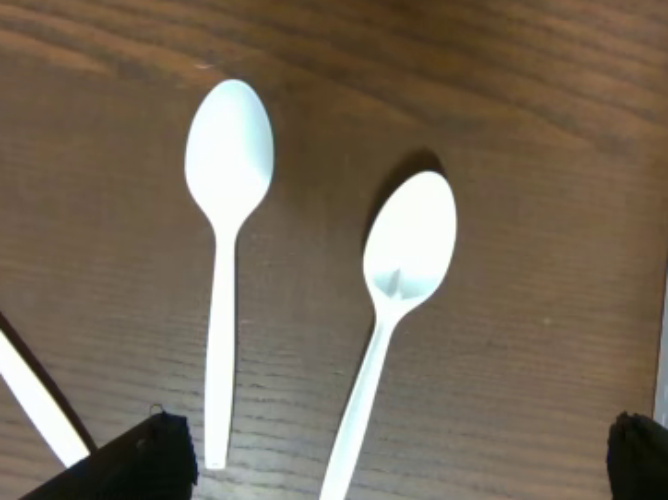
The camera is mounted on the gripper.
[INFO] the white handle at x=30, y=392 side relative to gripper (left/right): left
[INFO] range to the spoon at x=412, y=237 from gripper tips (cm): 17.3
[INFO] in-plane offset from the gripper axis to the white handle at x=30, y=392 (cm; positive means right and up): [-15.2, -9.7]
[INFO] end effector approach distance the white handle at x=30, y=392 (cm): 12.5
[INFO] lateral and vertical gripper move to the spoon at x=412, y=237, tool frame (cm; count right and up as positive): [0.9, -4.5]
